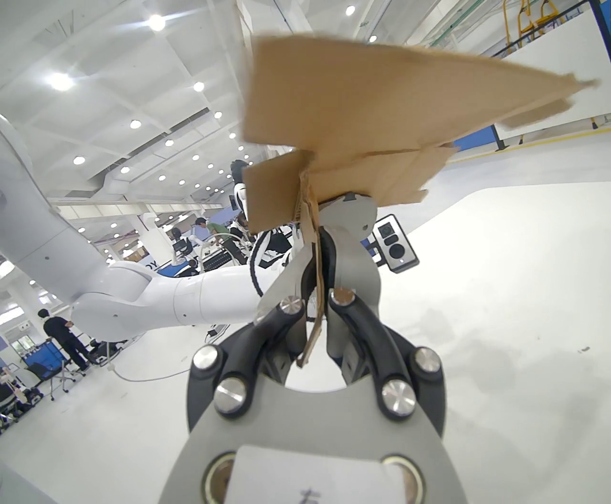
Operator: From this vantage point, how far off is point (352,419)? (Unit: m)
Robot: 0.05 meters
Operator: Distance of point (76,123) from the lens? (Unit: m)
Robot: 3.72 meters
Operator: Tell which is farther away: point (451,17) or point (459,395).
Robot: point (451,17)
Operator: What is the Euclidean distance between point (459,395) and point (352,419)? (Unit: m)
Robot: 0.27 meters
Operator: How much distance separates the camera from point (168,440)? (Unit: m)
Robot: 1.38 meters
Operator: Along the viewing direction, how far away is point (94,214)? (Unit: m)
Robot: 5.06 meters
Operator: What is the Euclidean distance between point (168,440) and point (171,158)? (Unit: m)
Robot: 6.30 meters
